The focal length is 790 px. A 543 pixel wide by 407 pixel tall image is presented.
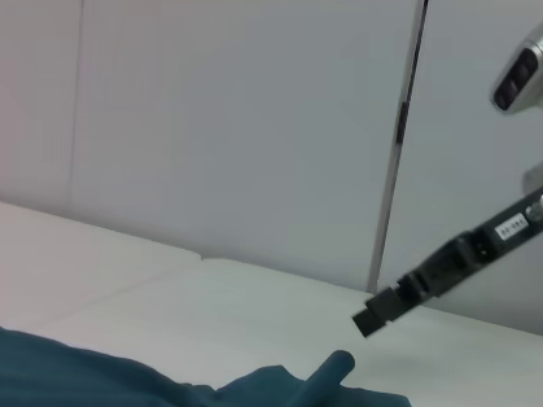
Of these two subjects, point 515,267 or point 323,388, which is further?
point 515,267

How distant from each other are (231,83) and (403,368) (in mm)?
385

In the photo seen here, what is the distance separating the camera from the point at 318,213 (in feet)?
2.769

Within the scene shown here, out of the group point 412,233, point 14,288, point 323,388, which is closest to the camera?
point 323,388

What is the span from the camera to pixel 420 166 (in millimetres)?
797

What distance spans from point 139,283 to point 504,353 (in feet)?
1.121

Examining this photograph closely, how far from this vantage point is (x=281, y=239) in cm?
86.4

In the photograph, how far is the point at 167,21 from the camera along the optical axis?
878 millimetres

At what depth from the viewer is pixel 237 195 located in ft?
2.873

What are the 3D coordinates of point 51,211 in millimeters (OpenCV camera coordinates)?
(-262, 11, 967)

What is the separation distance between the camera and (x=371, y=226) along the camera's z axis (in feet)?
2.704

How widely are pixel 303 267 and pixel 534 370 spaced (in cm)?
28.4

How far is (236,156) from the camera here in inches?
34.26

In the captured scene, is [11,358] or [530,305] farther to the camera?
[530,305]

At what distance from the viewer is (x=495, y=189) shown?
0.773m

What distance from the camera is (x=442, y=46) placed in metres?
0.775

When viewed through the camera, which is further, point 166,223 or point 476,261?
point 166,223

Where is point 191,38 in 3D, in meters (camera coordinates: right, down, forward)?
(-0.086, -0.177, 0.871)

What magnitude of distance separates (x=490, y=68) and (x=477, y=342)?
26.4 cm

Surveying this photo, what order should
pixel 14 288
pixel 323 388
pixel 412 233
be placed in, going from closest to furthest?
pixel 323 388
pixel 14 288
pixel 412 233

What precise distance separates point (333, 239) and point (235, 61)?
0.216 m

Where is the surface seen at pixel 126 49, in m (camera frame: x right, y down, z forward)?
(-0.159, -0.169, 0.901)

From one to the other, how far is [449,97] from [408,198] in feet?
0.356
